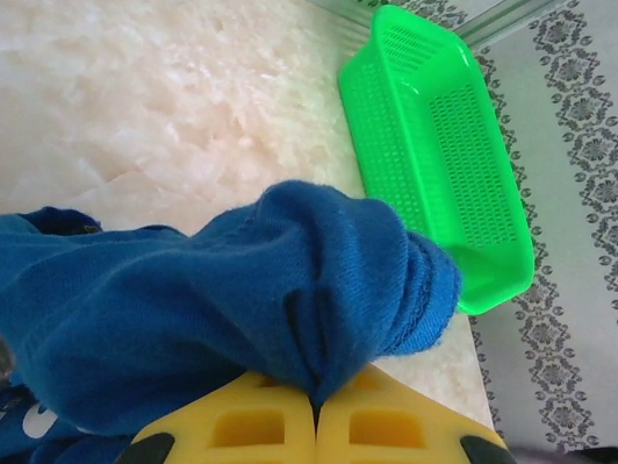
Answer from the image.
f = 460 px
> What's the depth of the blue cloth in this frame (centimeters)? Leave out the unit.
7.5
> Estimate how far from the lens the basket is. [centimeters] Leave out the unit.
71.2
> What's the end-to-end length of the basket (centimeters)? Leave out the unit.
37.2
